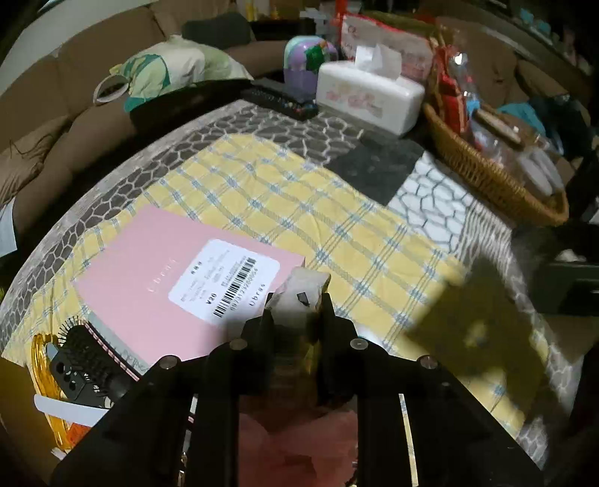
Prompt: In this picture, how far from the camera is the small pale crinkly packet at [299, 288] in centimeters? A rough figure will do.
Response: ~12 centimetres

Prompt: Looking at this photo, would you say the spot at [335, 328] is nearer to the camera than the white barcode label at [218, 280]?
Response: yes

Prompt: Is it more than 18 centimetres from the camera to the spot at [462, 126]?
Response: yes

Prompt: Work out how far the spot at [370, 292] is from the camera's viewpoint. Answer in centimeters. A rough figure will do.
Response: ~19 centimetres

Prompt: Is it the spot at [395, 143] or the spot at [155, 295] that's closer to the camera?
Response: the spot at [155, 295]

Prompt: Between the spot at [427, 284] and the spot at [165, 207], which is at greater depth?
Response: the spot at [165, 207]

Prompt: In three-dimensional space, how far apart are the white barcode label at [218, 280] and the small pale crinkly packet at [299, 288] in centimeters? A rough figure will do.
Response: ~6 centimetres

